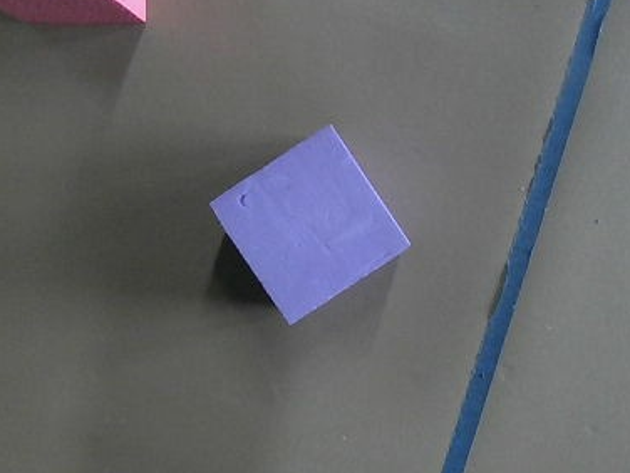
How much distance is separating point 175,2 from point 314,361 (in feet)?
0.614

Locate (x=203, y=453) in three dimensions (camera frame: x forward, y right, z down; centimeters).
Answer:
(38.5, -5.4, 10.6)

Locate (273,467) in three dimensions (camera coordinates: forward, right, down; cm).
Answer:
(38.3, -2.0, 11.3)

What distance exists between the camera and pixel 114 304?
1.263 feet

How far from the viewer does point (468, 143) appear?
369 mm

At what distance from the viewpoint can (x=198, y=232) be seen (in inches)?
14.99

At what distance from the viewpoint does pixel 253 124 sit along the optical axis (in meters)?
0.377

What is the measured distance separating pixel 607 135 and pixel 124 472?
0.286 m

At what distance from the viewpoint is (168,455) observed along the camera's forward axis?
1.267 ft

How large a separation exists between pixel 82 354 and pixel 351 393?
13.3 centimetres

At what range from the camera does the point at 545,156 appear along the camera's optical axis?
0.366m

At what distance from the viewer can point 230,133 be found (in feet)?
1.239

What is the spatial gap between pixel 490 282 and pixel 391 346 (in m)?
0.057

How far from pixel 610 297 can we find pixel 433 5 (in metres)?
0.164

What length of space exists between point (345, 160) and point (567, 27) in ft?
0.450

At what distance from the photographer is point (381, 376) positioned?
0.377m

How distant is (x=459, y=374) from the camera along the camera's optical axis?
1.227 ft

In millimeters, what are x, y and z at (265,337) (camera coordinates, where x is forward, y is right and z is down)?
(380, -24, 49)
